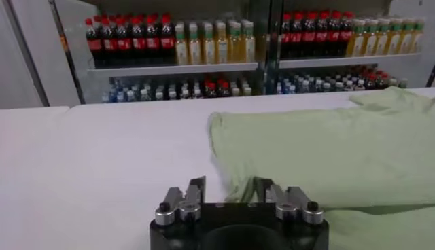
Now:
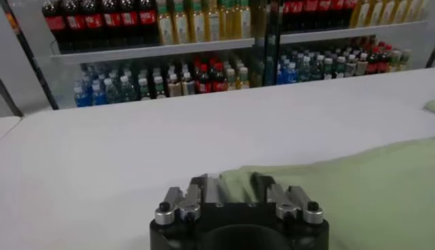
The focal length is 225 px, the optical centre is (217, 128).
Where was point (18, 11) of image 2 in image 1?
[68, 35]
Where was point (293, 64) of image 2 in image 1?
[293, 87]
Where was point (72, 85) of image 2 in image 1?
[101, 94]
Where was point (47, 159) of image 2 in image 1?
[85, 128]
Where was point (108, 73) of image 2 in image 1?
[131, 86]
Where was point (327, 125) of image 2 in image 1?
[277, 120]
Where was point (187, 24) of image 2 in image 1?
[199, 48]
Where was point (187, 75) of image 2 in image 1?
[198, 92]
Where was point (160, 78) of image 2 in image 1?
[174, 93]
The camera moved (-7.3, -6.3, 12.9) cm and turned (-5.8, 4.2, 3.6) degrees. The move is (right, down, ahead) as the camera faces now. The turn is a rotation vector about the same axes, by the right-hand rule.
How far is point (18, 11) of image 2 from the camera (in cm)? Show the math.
Same point in image 1: (68, 35)
Lens distortion: small
Without the rotation = (68, 35) rotated by (5.8, -4.2, -3.6) degrees = (28, 12)
Disparity in x = 28 − 18 = 10 px
Pixels from centre = 28 − 217 = -189 px
Depth = (focal length × move right − pixels from centre × move ahead) / disparity = (225 × (-7.3) − (-189) × 12.9) / 10 = (-1642.5 − (-2438.1)) / 10 = 795.6 / 10 = 79.6 cm
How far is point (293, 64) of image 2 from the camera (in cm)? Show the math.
Same point in image 1: (293, 87)
Lens distortion: small
Without the rotation = (293, 87) rotated by (5.8, -4.2, -3.6) degrees = (273, 60)
Disparity in x = 273 − 293 = -20 px
Pixels from centre = 273 − 217 = 56 px
Depth = (focal length × move right − pixels from centre × move ahead) / disparity = (225 × (-7.3) − 56 × 12.9) / (-20) = (-1642.5 − 722.4) / (-20) = -2364.9 / (-20) = 118.2 cm
